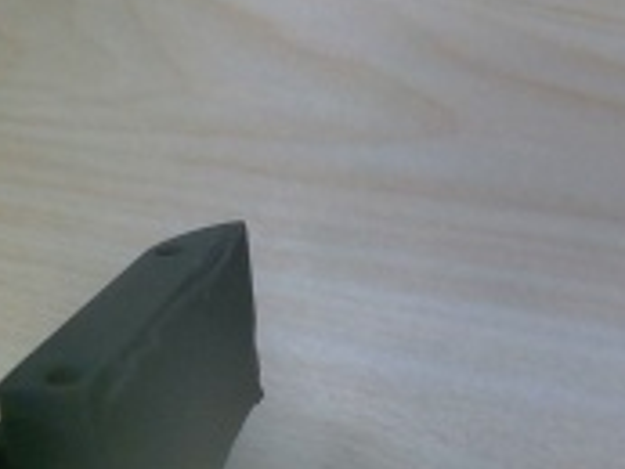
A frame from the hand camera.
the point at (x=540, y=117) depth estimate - 5.7 inches
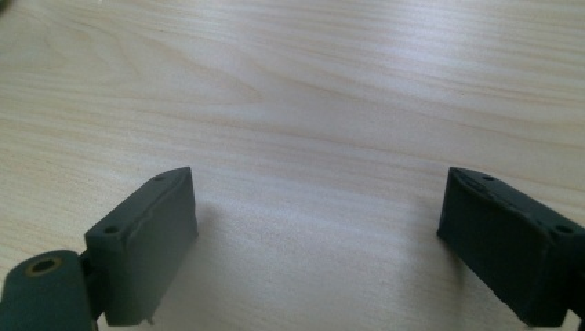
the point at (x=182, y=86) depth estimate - 5.2 inches
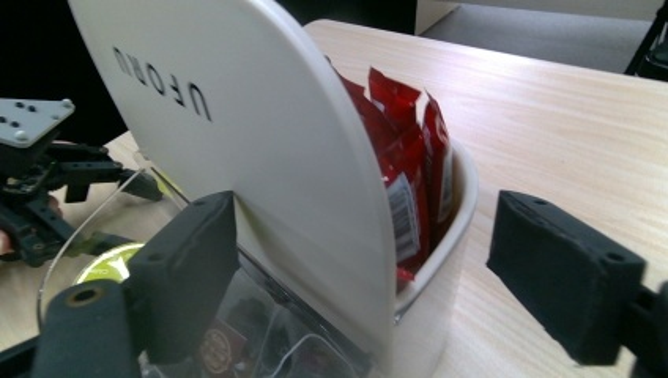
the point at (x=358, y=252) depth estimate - 3.1 inches
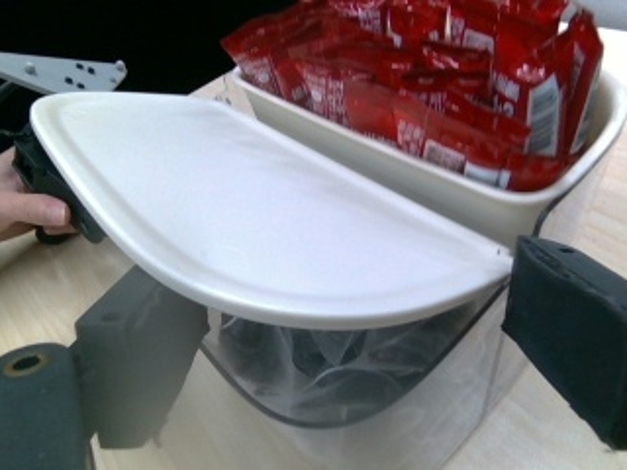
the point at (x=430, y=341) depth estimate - 4.9 inches
